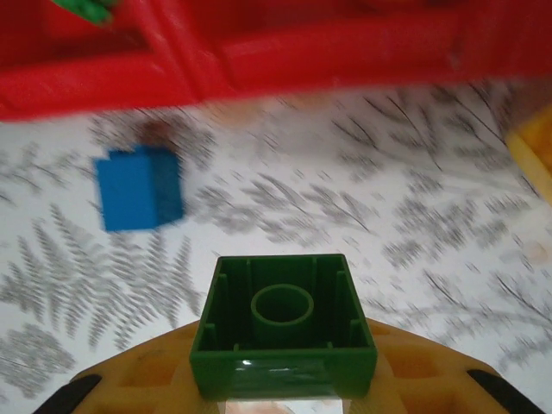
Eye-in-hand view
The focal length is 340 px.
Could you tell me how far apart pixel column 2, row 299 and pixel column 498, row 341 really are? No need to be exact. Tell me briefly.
Measured point to point, pixel column 2, row 299 and pixel column 498, row 341 are 12in apart.
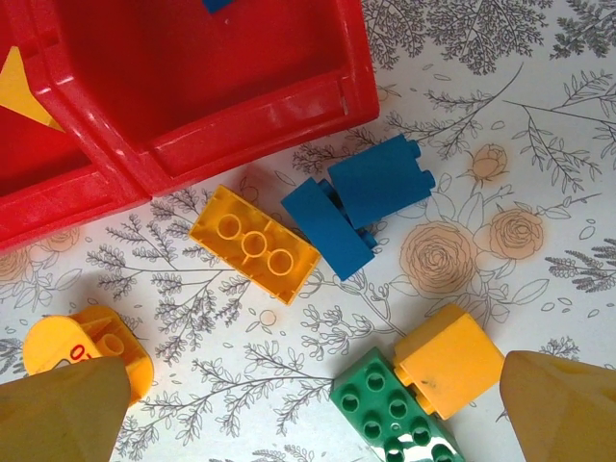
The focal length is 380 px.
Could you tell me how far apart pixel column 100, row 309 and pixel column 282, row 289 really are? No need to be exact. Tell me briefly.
Measured point to point, pixel column 100, row 309 and pixel column 282, row 289 are 5in apart.
